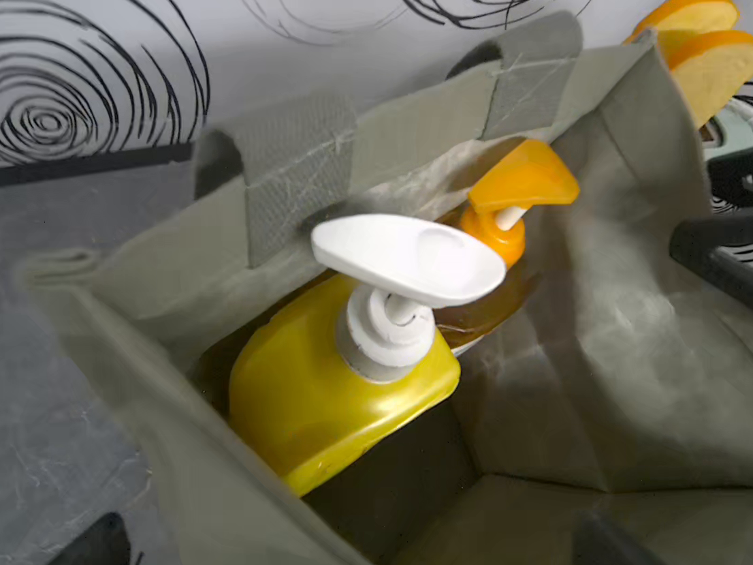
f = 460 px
Q1. how far is the hand from the yellow bottle at x=346, y=364 at the finger tips
Report lengths in millimeters. Roughly is fine.
A1. About 86 millimeters.

